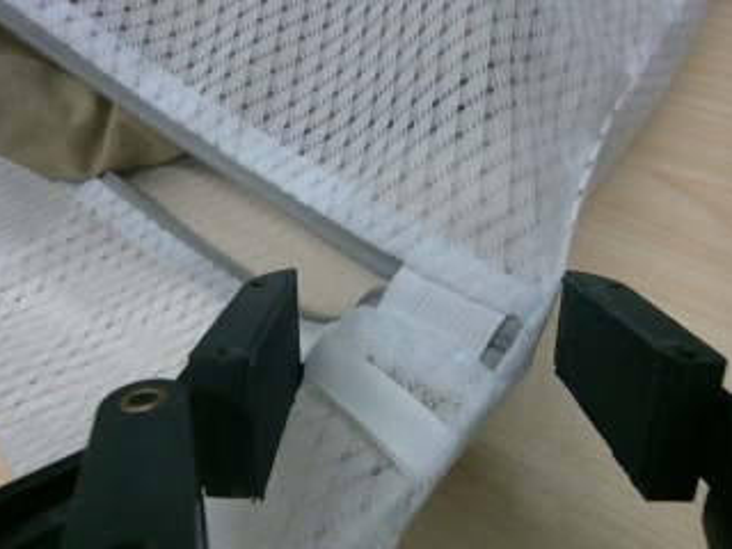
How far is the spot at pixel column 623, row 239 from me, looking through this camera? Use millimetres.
164 mm
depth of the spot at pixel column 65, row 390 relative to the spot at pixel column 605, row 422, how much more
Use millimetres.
76 mm
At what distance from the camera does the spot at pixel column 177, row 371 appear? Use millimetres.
153 mm
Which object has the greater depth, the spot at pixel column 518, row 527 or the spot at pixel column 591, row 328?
The spot at pixel column 518, row 527
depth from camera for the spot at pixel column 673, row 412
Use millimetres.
67 mm
